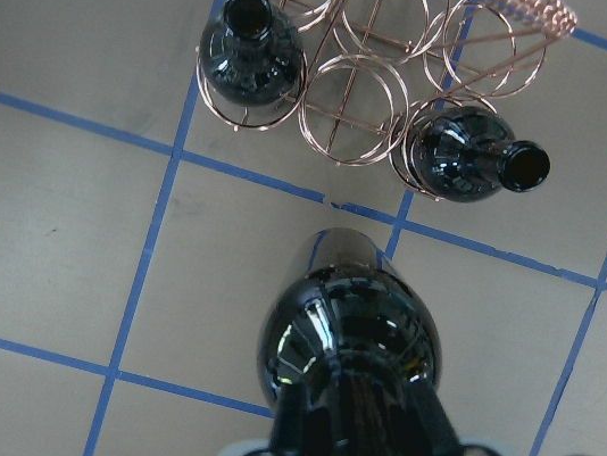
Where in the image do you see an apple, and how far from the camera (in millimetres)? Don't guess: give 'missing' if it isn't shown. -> missing
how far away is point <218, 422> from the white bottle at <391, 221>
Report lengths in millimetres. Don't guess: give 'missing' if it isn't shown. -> missing
